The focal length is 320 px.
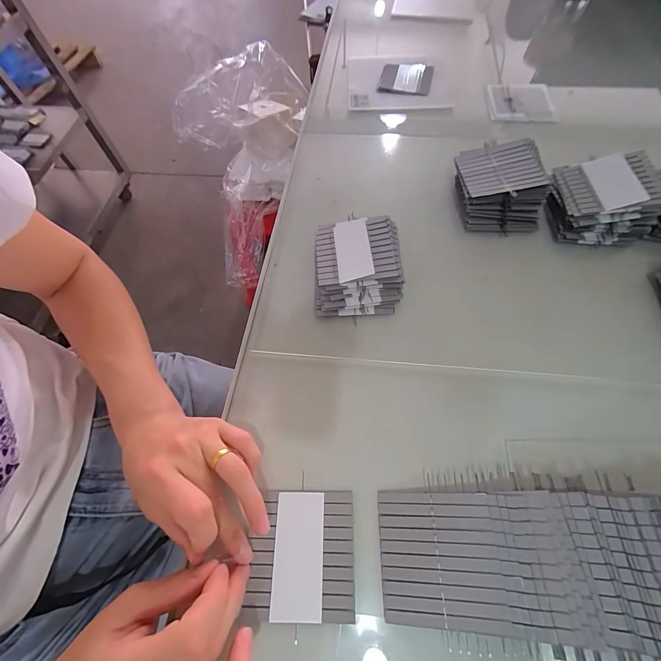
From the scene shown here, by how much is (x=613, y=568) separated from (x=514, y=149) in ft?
1.305

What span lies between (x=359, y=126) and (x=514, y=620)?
56.5 cm

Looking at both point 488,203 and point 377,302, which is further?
point 488,203

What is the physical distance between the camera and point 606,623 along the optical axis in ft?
0.605

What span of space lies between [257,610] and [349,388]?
6.75 inches

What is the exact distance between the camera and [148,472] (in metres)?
0.211

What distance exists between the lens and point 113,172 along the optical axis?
1460 mm

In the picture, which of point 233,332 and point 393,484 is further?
point 233,332

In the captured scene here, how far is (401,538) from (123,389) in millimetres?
261

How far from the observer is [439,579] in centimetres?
21.4

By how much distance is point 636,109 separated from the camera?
0.975 meters

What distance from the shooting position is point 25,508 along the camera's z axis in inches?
10.04

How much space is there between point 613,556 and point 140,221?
1.951 m

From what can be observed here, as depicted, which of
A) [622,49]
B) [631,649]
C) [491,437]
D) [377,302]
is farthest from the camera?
[622,49]

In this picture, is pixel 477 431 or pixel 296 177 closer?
pixel 477 431

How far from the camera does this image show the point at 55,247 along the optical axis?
0.290 meters

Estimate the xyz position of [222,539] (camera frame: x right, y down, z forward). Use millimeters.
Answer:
(-74, 142, 215)

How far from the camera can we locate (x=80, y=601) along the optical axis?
0.947ft

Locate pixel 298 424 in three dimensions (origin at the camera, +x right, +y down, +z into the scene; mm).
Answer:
(-28, 83, 280)

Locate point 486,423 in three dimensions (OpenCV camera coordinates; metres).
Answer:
(0.135, 0.080, 0.272)

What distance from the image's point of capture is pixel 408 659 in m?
0.201

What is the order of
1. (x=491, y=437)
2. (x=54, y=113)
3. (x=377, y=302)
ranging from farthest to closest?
(x=54, y=113), (x=377, y=302), (x=491, y=437)

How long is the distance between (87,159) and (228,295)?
0.921 metres
